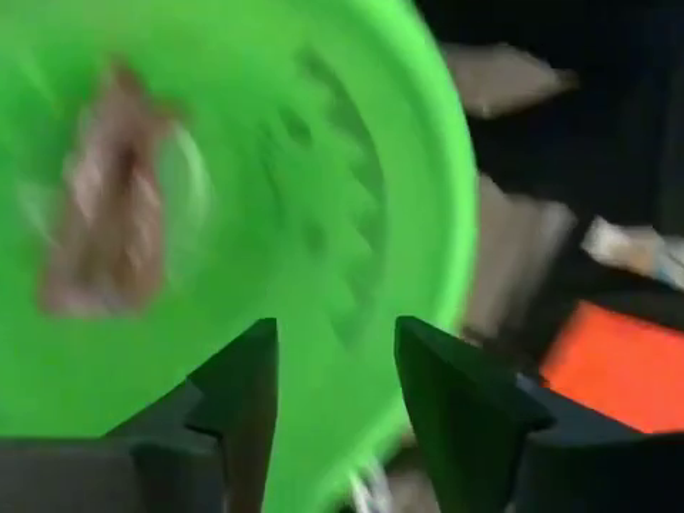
<question>gap between jaw tips and the green bucket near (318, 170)? Report lengths in inches. Use a full sentence.</question>
<answer>Measured from the fingertips, the green bucket is 3.1 inches away.</answer>
